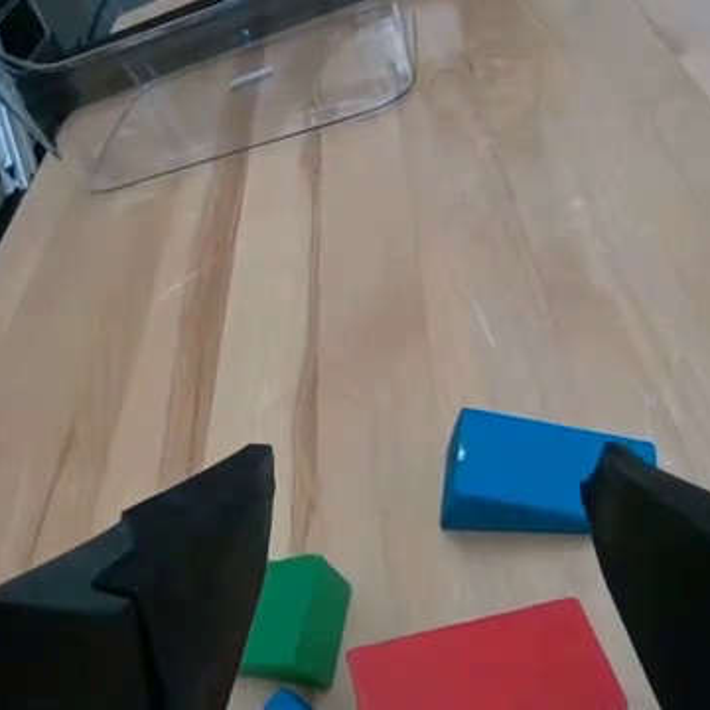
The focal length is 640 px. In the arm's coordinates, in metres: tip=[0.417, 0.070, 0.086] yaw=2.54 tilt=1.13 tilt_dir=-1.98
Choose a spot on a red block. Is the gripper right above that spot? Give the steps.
Red block: at (517, 659)
Where the gripper would land: (529, 621)
Gap right in the image ≈ -0.004 m
Gap up in the image ≈ -0.009 m
Image right, in the arm's axes = (cos(yaw), sin(yaw)) = (cos(2.54), sin(2.54)) = (-0.824, 0.566)
Image up, in the arm's axes = (-sin(yaw), cos(yaw)) = (-0.566, -0.824)
Move = gap right × image right + gap up × image up = -0.004 × (-0.824, 0.566) + (-0.009) × (-0.566, -0.824) = (0.008, 0.005) m
Goal = tip + move = (0.417, 0.070) + (0.008, 0.005) = (0.425, 0.075) m
Length of the move = √(0.008² + 0.005²) = 0.009 m
Lined up (within 0.02 m)? 0.009 < 0.02, so yes
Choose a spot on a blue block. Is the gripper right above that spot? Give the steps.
Blue block: at (521, 462)
Where the gripper would land: (529, 621)
Gap right in the image ≈ 0.005 m
Gap up in the image ≈ 0.044 m
Image right, in the arm's axes = (cos(yaw), sin(yaw)) = (cos(2.54), sin(2.54)) = (-0.824, 0.566)
Image up, in the arm's axes = (-sin(yaw), cos(yaw)) = (-0.566, -0.824)
Move = gap right × image right + gap up × image up = 0.005 × (-0.824, 0.566) + 0.044 × (-0.566, -0.824) = (-0.029, -0.033) m
Goal = tip + move = (0.417, 0.070) + (-0.029, -0.033) = (0.388, 0.037) m
Length of the move = √((-0.029)² + (-0.033)²) = 0.044 m
Lined up (within 0.02 m)? 0.044 ≥ 0.02, so no
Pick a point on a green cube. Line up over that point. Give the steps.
Green cube: at (302, 608)
Where the gripper would land: (529, 621)
Gap right in the image ≈ -0.058 m
Gap up in the image ≈ 0.006 m
Image right, in the arm's axes = (cos(yaw), sin(yaw)) = (cos(2.54), sin(2.54)) = (-0.824, 0.566)
Image up, in the arm's axes = (-sin(yaw), cos(yaw)) = (-0.566, -0.824)
Move = gap right × image right + gap up × image up = -0.058 × (-0.824, 0.566) + 0.006 × (-0.566, -0.824) = (0.044, -0.038) m
Goal = tip + move = (0.417, 0.070) + (0.044, -0.038) = (0.461, 0.032) m
Length of the move = √(0.044² + (-0.038)²) = 0.058 m
Lined up before moving (within 0.02 m)? 0.058 ≥ 0.02, so no
